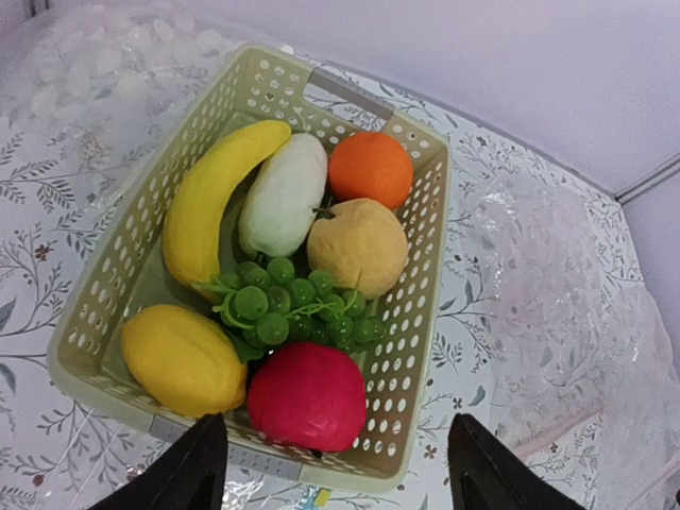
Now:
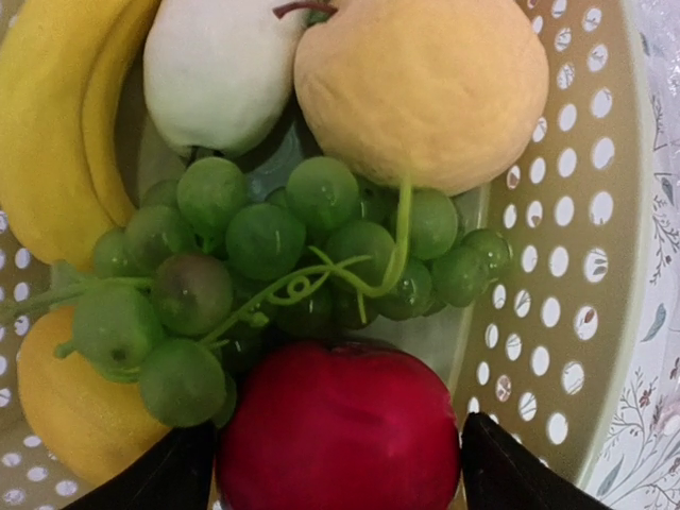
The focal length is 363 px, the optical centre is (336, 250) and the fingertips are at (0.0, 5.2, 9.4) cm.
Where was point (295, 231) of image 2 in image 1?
[312, 290]
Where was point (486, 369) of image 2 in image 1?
[372, 383]
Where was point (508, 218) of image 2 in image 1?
[385, 316]
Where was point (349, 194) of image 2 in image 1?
[330, 283]
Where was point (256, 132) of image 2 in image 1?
[287, 254]
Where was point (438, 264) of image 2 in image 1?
[356, 321]
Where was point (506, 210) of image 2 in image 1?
[384, 313]
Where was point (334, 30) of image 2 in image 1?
[334, 223]
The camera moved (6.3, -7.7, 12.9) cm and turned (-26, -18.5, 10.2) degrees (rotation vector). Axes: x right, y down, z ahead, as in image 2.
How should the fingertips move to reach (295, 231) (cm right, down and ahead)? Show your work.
In image 1: (312, 290)
Lens distortion: small
Without the rotation = (312, 290) rotated by (26, 18.5, -10.2) degrees = (427, 110)
Shift in x = 427 − 295 = 132 px
Pixels from centre = 427 − 336 = 91 px
Depth = (focal length × move right − pixels from centre × move ahead) / shift = (363 × 6.3 − 91 × 12.9) / 132 = (2286.9 − 1173.9) / 132 = 1113 / 132 = 8.4 cm
Right of the camera = (x − centre x) × depth / focal length = (295 − 336) × 8.4 / 363 = -0.9 cm
Down from the camera = (y − centre y) × depth / focal length = (231 − 250) × 8.4 / 363 = -0.4 cm
From the fingertips = (right, down, depth) − fingertips = (-0.9, -0.4, 8.4) − (0.0, 5.2, 9.4) = (-0.9, -5.6, -1.0) cm
Would closing now pinch that exact spot? no
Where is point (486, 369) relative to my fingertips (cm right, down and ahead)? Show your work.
In image 1: (372, 383)
Lens distortion: large, but it mostly cancels out here
Without the rotation = (372, 383) rotated by (26, 18.5, -10.2) degrees = (504, 196)
Shift in y = 196 − 369 = -173 px
Pixels from centre = 196 − 250 = -54 px
Depth = (focal length × move down − pixels from centre × move ahead) / shift = (363 × (-7.7) − (-54) × 12.9) / (-173) = (-2795.1 − (-696.6)) / (-173) = -2098.5 / (-173) = 12.1 cm
Right of the camera ≈ 5.5 cm
Down from the camera ≈ 4.4 cm
From the fingertips = (right, down, depth) − fingertips = (5.5, 4.4, 12.1) − (0.0, 5.2, 9.4) = (5.5, -0.8, 2.7) cm
Would closing now pinch that exact spot? no
